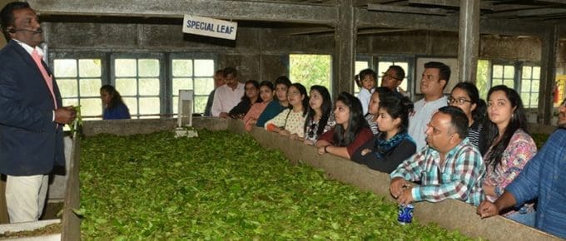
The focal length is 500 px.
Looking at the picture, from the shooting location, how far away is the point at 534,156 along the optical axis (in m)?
3.48

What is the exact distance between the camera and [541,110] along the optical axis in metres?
11.8

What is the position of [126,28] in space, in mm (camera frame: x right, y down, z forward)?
(-3874, -2283, 12305)

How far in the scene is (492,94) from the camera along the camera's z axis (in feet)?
14.2

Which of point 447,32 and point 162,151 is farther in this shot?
point 447,32

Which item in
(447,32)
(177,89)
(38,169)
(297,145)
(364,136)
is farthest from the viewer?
(447,32)

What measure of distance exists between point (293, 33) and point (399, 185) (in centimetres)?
960

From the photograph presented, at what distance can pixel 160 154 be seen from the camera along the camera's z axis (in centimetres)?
755

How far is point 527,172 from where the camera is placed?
3.52 metres

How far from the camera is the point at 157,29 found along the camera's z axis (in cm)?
1259

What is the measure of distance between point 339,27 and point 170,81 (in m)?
5.85

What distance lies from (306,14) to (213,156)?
2.92m

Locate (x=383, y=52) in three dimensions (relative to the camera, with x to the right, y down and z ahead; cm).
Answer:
(307, -207, 1516)

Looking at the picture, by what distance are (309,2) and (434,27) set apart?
7.88 feet

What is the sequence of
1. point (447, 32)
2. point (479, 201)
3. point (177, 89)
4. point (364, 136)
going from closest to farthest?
1. point (479, 201)
2. point (364, 136)
3. point (177, 89)
4. point (447, 32)

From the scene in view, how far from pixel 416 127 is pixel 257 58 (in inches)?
327

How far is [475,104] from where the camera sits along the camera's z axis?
5.02 meters

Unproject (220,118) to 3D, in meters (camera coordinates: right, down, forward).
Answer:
(-1.36, -0.05, 10.84)

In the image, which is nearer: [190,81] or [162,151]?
[162,151]

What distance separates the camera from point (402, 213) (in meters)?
4.09

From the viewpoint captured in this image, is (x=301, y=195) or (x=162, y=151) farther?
(x=162, y=151)

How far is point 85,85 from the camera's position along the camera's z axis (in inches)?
480

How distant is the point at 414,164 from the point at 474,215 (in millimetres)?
773
